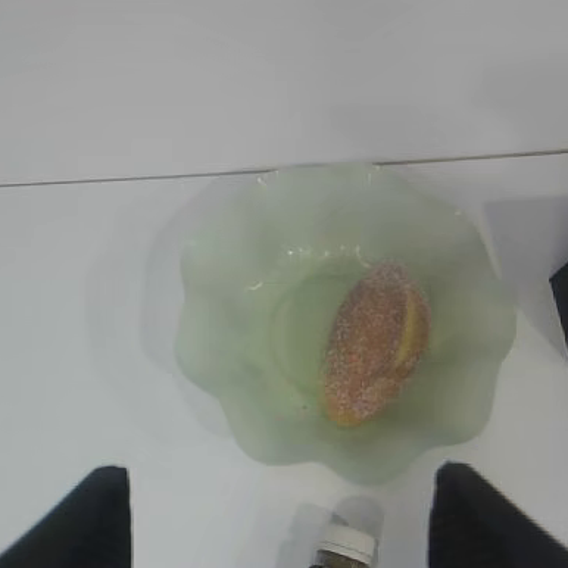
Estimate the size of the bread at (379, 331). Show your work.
Real size ~ 10.5 cm
Opposite edges: (333, 419), (408, 278)
Size in the image = sqrt((408 - 333)**2 + (419 - 278)**2) = 160 px
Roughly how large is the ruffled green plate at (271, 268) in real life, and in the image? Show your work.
Real size ~ 21.1 cm
Opposite edges: (185, 287), (506, 352)
Size in the image = sqrt((506 - 185)**2 + (352 - 287)**2) = 328 px
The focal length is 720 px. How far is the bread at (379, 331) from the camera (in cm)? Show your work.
Depth = focal length * real size / size in the image = 720 * 10.5 / 160 = 47.2 cm
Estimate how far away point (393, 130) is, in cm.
57.4
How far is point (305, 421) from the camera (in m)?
0.49
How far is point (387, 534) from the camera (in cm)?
47.5
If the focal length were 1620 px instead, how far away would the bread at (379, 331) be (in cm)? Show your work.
Depth = focal length * real size / size in the image = 1620 * 10.5 / 160 = 106.3 cm
